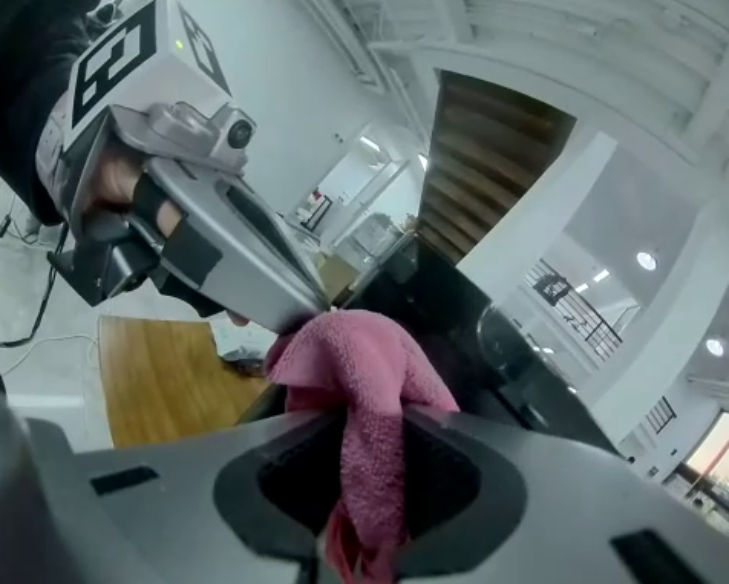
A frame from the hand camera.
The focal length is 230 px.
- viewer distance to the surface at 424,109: 2397 mm
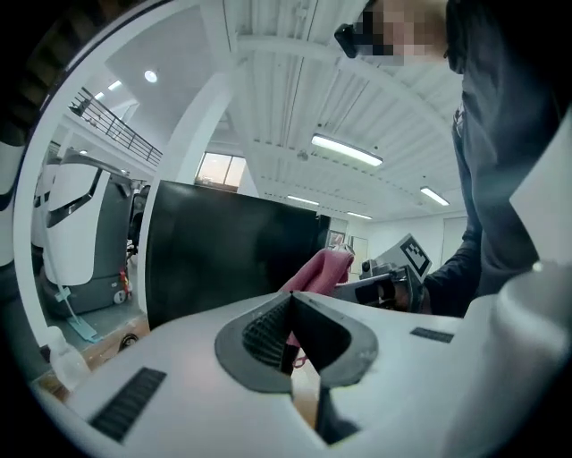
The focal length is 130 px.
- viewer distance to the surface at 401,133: 1449 mm
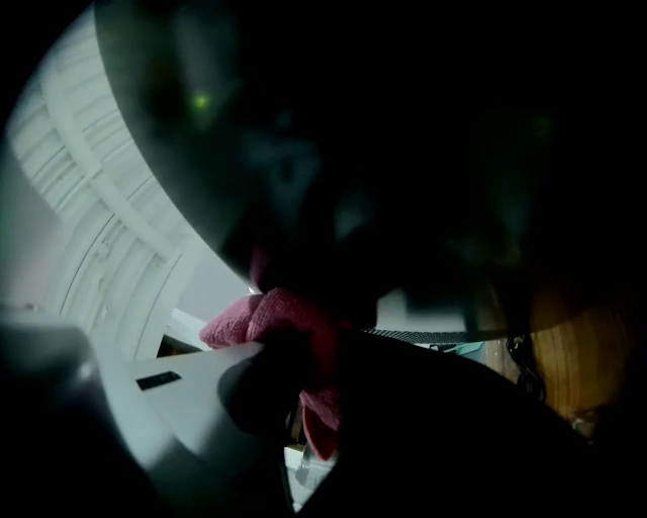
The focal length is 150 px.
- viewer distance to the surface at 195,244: 1341 mm
